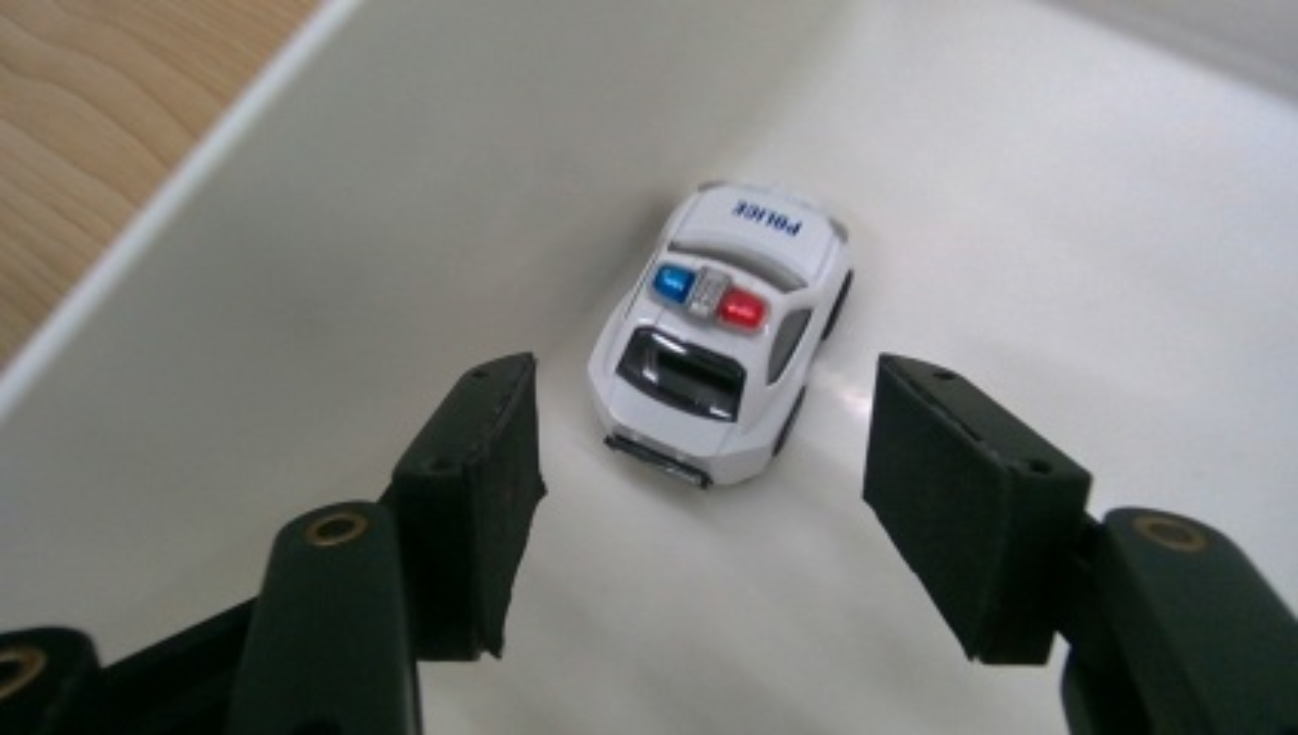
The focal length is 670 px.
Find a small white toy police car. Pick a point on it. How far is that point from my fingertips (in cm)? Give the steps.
Where the fingertips would meet: at (700, 405), depth: about 11.2 cm
Small white toy police car: at (724, 320), depth: about 13.0 cm
Ahead = object depth - fingertip depth = 13.0 - 11.2 = 1.8 cm
Right of the fingertips: about 0.6 cm
Down from the fingertips: about -1.6 cm
Distance = sqrt(ahead^2 + right^2 + down^2) = sqrt(1.8^2 + 0.6^2 + (-1.6)^2) = 2.5 cm
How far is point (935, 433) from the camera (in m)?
0.08
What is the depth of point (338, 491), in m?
0.12
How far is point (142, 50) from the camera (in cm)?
21.2
